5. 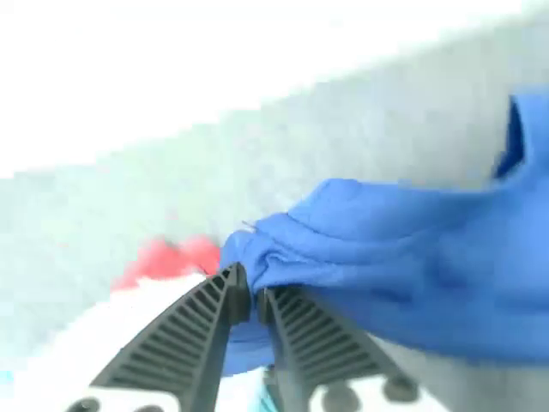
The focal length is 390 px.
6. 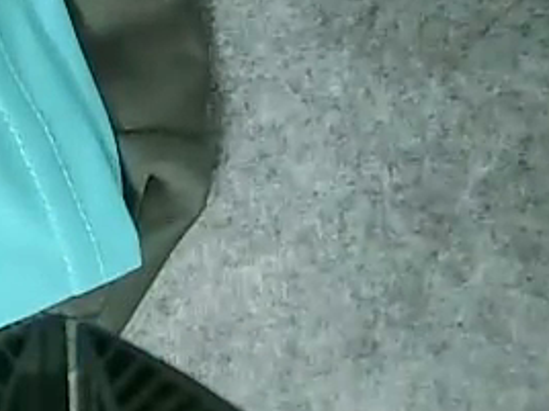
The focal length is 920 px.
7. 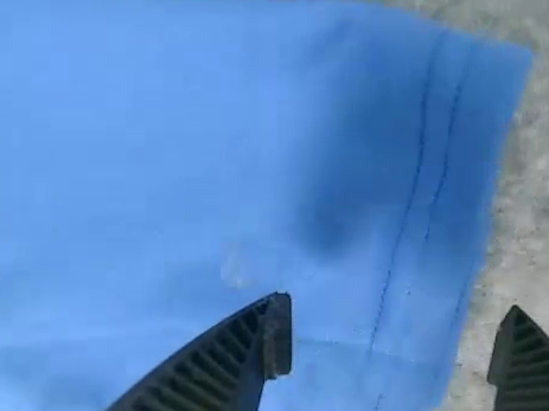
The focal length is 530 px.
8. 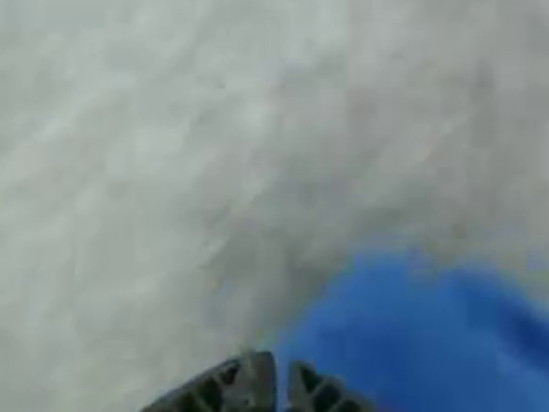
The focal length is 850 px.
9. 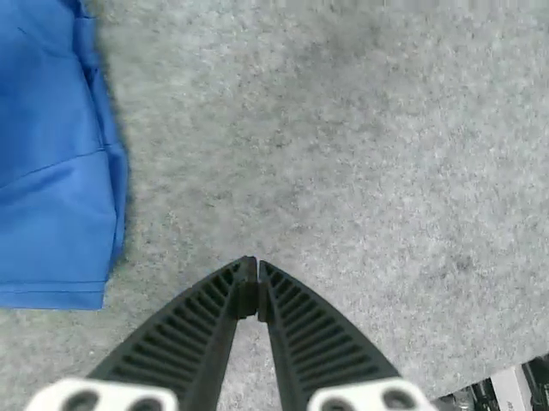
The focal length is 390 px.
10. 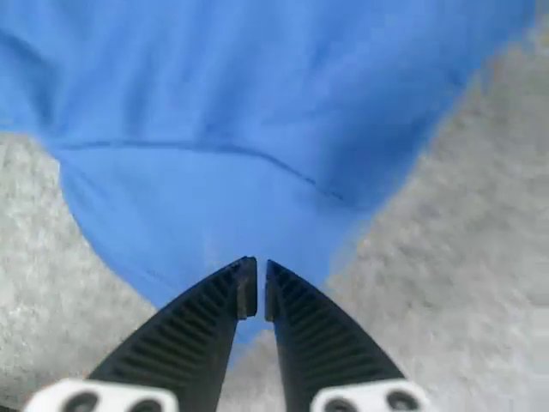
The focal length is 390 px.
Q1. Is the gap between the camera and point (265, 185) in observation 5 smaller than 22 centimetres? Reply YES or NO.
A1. NO

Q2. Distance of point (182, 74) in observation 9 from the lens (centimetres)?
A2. Point (182, 74) in observation 9 sits about 25.9 centimetres away.

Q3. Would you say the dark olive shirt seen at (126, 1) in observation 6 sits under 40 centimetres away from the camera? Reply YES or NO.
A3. YES

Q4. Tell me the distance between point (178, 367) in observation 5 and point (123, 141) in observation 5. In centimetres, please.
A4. They're about 46.7 centimetres apart.

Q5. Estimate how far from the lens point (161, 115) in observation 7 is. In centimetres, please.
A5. Close to 14.4 centimetres.

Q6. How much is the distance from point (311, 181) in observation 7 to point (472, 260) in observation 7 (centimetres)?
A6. approx 5.6 centimetres

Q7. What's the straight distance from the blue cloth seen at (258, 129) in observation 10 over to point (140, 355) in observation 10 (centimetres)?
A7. approx 11.0 centimetres

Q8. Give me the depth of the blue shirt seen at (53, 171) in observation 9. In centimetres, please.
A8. It's roughly 23.7 centimetres from the lens.

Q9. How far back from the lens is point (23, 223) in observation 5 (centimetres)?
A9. 49.4 centimetres.

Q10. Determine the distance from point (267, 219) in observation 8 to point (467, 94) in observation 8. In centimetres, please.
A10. I get 5.1 centimetres.

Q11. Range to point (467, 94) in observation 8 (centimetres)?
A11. Roughly 17.9 centimetres.

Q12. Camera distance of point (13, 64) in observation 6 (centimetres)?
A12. 18.5 centimetres, roughly.

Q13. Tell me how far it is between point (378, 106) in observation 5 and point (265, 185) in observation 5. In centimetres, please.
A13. Best guess: 15.0 centimetres.

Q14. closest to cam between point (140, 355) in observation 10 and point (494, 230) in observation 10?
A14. Point (140, 355) in observation 10 is closer to the camera.

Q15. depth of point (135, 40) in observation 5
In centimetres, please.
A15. Around 38.5 centimetres.

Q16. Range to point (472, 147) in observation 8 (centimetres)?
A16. It's about 17.8 centimetres away.

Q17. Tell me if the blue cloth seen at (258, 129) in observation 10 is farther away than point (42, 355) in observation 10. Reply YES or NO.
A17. NO

